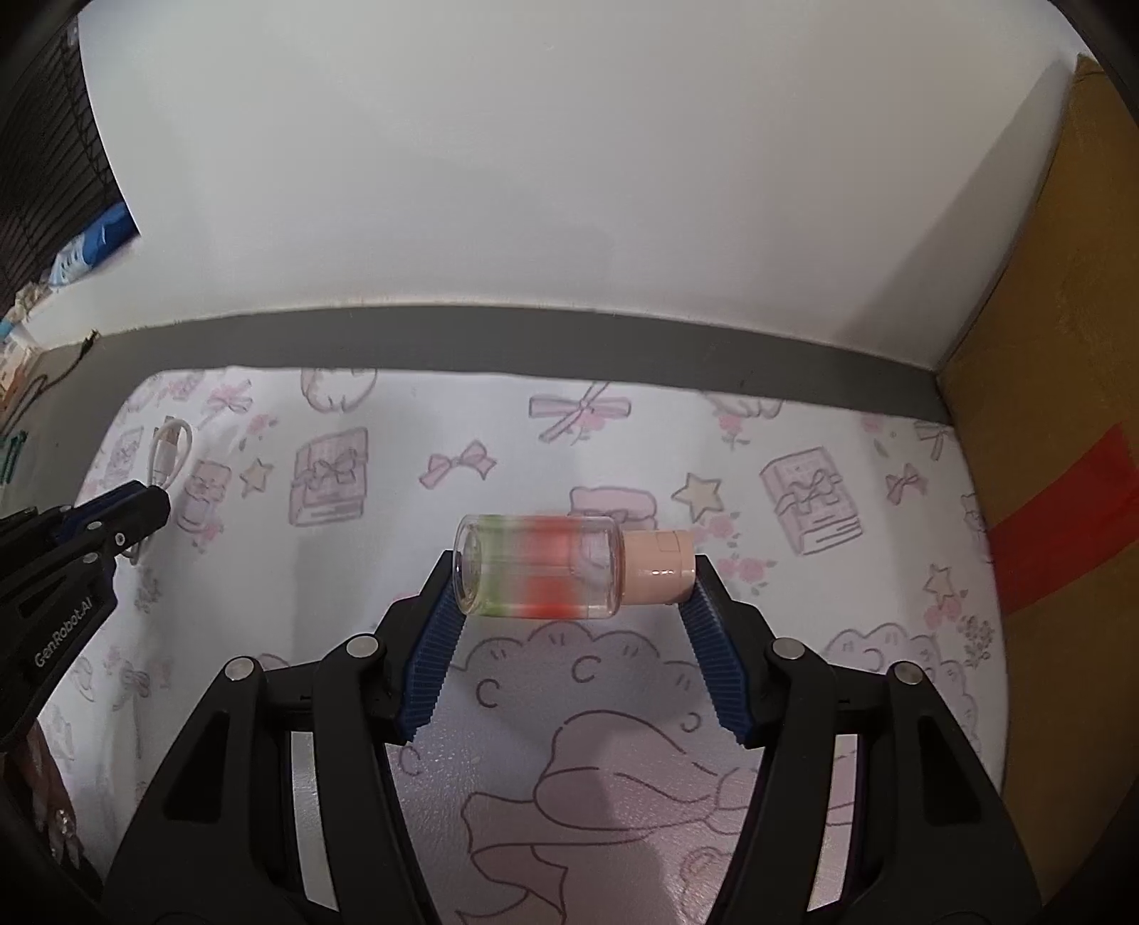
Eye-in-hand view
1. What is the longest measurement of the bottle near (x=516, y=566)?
0.059 m.
